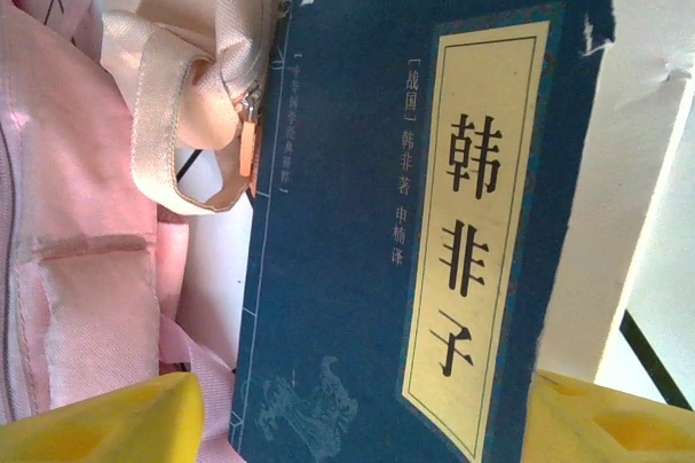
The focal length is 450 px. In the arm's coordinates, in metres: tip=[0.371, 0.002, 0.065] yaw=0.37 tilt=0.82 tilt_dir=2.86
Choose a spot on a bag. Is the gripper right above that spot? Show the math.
Bag: pixel (188, 26)
Going straight down, the gripper lands at: (453, 347)
Gap right in the image ≈ -0.091 m
Gap up in the image ≈ 0.109 m
Image right, in the arm's axes = (cos(yaw), sin(yaw)) = (cos(0.37), sin(0.37)) = (0.932, 0.362)
Image up, in the arm's axes = (-sin(yaw), cos(yaw)) = (-0.362, 0.932)
Move = gap right * image right + gap up * image up = -0.091 * (0.932, 0.362) + 0.109 * (-0.362, 0.932) = (-0.124, 0.069) m
Goal = tip + move = (0.371, 0.002) + (-0.124, 0.069) = (0.247, 0.071) m
Length of the move = sqrt((-0.124)^2 + 0.069^2) = 0.142 m
Lined up (within 0.02 m)? 0.142 >= 0.02, so no
